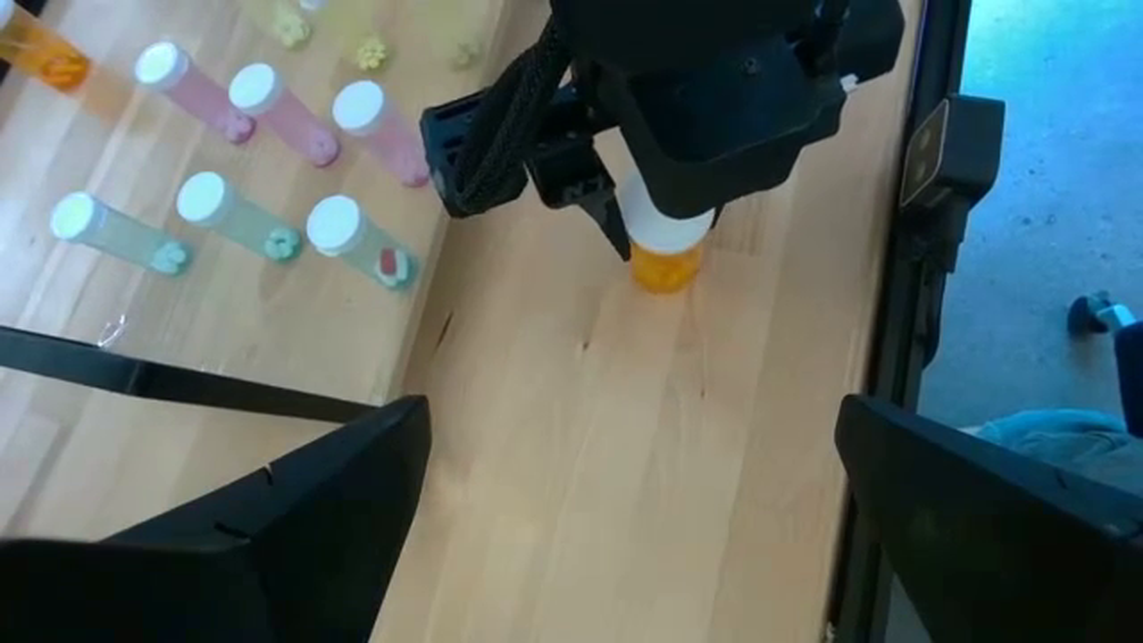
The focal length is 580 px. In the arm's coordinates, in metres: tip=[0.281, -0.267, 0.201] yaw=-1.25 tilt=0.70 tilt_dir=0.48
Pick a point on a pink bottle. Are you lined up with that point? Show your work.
Pink bottle: at (263, 99)
Going straight down, the gripper lands at: (651, 492)
Offset right in the image ≈ -0.183 m
Offset up in the image ≈ 0.187 m
Image right, in the arm's axes = (cos(yaw), sin(yaw)) = (cos(-1.25), sin(-1.25)) = (0.315, -0.949)
Image up, in the arm's axes = (-sin(yaw), cos(yaw)) = (0.949, 0.315)
Move = offset right · image right + offset up · image up = -0.183 · (0.315, -0.949) + 0.187 · (0.949, 0.315) = (0.120, 0.233) m
Target = tip + move = (0.281, -0.267) + (0.120, 0.233) = (0.401, -0.034) m
Length of the move = √(0.120² + 0.233²) = 0.262 m
Lined up (within 0.02 m)? 0.262 ≥ 0.02, so no
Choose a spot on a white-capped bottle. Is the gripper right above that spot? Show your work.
White-capped bottle: at (211, 206)
Going straight down, the gripper lands at: (651, 492)
Offset right in the image ≈ -0.202 m
Offset up in the image ≈ 0.129 m
Image right, in the arm's axes = (cos(yaw), sin(yaw)) = (cos(-1.25), sin(-1.25)) = (0.315, -0.949)
Image up, in the arm's axes = (-sin(yaw), cos(yaw)) = (0.949, 0.315)
Move = offset right · image right + offset up · image up = -0.202 · (0.315, -0.949) + 0.129 · (0.949, 0.315) = (0.059, 0.232) m
Target = tip + move = (0.281, -0.267) + (0.059, 0.232) = (0.340, -0.035) m
Length of the move = √(0.059² + 0.232²) = 0.239 m
Lined up (within 0.02 m)? 0.239 ≥ 0.02, so no
